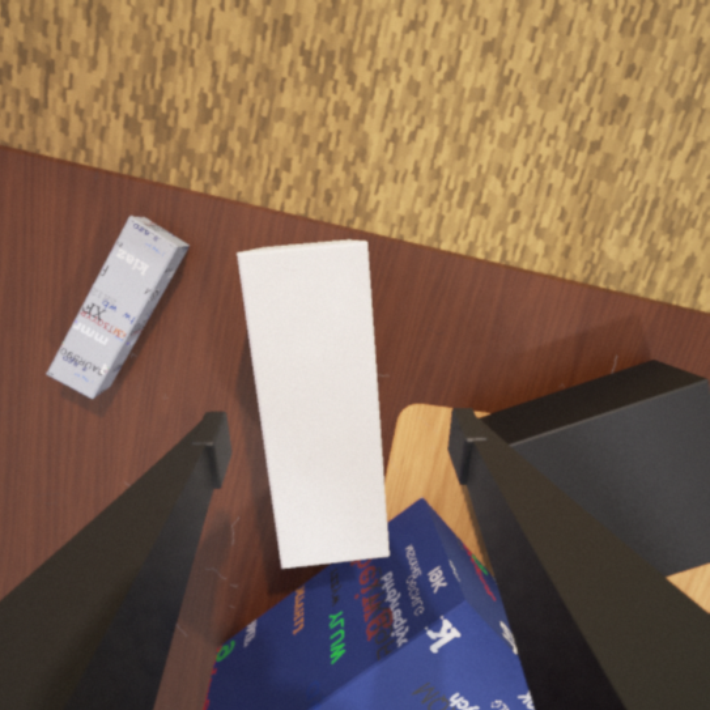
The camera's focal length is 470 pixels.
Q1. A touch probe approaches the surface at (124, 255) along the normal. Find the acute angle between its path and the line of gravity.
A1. 0 deg.

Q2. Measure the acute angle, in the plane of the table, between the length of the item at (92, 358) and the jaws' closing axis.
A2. 56 deg.

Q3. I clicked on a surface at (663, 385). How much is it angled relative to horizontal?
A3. 90 deg.

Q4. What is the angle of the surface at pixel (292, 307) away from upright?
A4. 90 deg.

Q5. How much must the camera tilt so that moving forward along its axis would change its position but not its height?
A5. 75 deg.

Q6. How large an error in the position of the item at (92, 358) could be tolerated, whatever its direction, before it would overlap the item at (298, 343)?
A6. 33 mm.

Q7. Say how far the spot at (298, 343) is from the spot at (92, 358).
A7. 110 mm.

